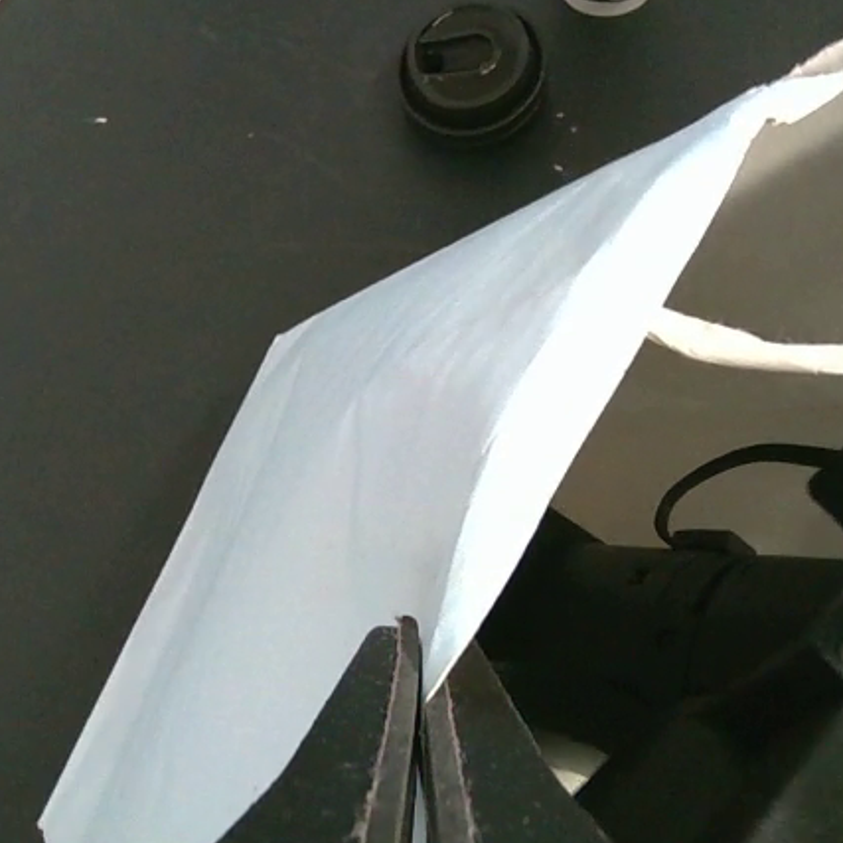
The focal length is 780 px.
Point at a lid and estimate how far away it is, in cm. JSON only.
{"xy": [474, 74], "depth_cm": 43.5}
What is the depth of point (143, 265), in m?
0.463
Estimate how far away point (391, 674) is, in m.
0.077
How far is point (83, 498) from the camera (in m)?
0.405
